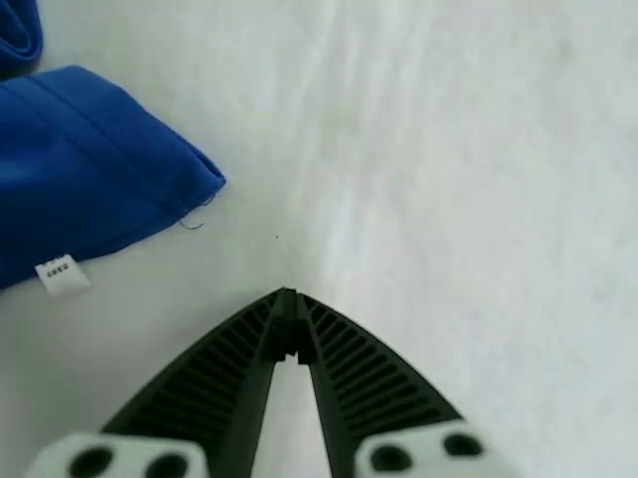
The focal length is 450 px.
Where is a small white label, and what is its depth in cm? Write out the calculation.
Position in the image: (63, 278)
Edges: (44, 284), (80, 269)
Size in the image = √((80 − 44)² + (284 − 269)²) = 39 px
True size ≈ 1.3 cm
Depth = focal length × true size ÷ size in the image = 450 × 1.3 ÷ 39 = 15.0 cm
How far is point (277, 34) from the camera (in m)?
0.13
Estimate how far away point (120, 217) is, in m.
0.12
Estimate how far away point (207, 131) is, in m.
0.14
